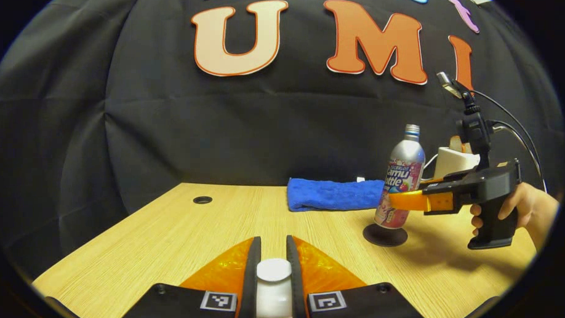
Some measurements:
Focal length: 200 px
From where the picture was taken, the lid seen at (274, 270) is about 9.7 cm away.
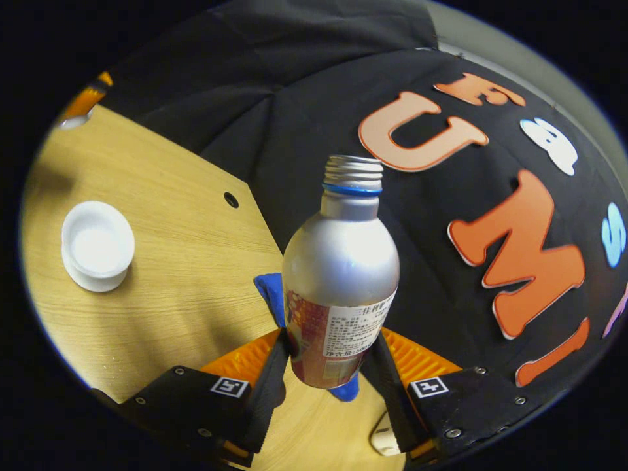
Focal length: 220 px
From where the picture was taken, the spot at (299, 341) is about 10.3 cm away.
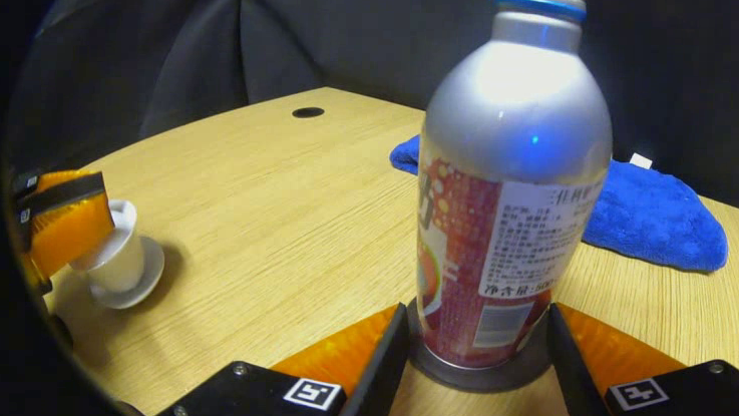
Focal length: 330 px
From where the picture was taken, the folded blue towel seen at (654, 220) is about 18.6 cm away.
